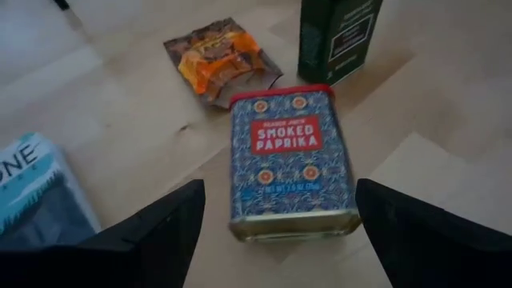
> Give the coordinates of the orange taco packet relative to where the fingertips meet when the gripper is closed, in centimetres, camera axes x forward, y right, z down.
10.2, -3.5, -8.3
